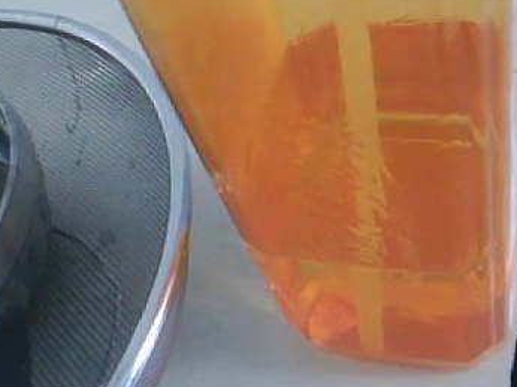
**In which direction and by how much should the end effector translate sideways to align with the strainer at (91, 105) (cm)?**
Probably 6.4 centimeters left.

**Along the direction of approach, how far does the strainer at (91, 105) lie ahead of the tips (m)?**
0.158 meters forward.

